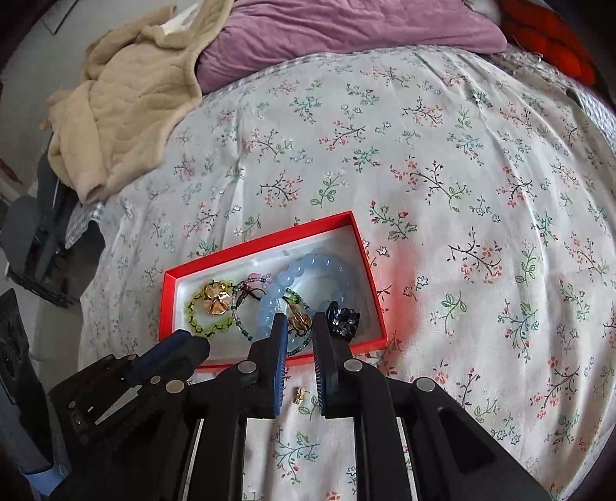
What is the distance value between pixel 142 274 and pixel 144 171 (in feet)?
0.84

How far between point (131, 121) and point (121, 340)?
570 mm

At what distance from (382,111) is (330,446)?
1.229 ft

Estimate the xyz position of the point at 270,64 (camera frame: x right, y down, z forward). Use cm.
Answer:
(-7.1, -45.8, 41.1)

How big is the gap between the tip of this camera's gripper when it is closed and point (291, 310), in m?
0.04

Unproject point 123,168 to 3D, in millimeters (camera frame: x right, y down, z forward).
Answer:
(-444, -229, 437)

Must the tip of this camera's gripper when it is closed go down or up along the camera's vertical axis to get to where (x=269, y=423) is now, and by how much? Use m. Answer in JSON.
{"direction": "down", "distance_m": 0.104}

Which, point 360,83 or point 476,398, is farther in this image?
point 360,83

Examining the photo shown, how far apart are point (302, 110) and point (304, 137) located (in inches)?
1.95

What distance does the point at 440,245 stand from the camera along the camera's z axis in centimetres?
18.1

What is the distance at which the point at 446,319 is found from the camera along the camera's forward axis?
0.513 ft

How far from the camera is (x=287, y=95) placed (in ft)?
0.99

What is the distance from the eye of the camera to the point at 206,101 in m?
0.42

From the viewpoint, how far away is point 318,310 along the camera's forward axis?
0.17 metres

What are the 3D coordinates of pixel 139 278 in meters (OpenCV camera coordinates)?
(-0.250, 0.027, 0.305)

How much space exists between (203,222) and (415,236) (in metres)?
0.25

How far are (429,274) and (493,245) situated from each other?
73 millimetres

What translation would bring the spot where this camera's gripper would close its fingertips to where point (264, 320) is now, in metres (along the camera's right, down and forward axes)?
(-0.028, 0.007, 0.038)

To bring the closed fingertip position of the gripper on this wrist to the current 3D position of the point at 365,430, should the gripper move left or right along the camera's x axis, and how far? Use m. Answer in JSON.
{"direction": "right", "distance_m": 0.016}

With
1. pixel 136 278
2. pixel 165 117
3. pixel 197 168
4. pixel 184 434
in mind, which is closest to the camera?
pixel 184 434

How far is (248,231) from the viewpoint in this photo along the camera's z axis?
26.5cm

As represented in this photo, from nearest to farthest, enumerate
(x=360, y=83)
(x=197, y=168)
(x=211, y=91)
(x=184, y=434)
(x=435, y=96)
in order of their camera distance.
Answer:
1. (x=184, y=434)
2. (x=435, y=96)
3. (x=360, y=83)
4. (x=197, y=168)
5. (x=211, y=91)

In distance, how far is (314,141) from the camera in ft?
0.92

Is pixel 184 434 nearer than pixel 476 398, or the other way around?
pixel 184 434

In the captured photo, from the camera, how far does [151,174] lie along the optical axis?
0.40 meters

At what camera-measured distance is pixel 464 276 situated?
0.538 feet

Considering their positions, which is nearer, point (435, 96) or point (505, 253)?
point (505, 253)
